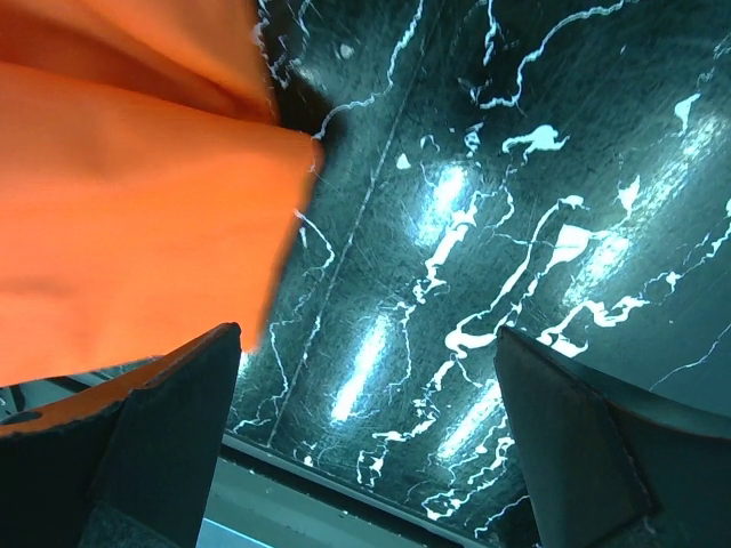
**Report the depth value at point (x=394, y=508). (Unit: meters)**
Around 0.355 meters.

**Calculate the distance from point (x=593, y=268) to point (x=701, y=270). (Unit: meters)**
Around 0.042 meters.

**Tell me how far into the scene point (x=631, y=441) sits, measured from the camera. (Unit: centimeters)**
Around 7.2 centimeters.

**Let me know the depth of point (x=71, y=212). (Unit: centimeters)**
Around 15.3 centimeters.

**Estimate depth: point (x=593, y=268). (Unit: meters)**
Around 0.196 meters.

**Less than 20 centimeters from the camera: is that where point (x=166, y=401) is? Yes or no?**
Yes.

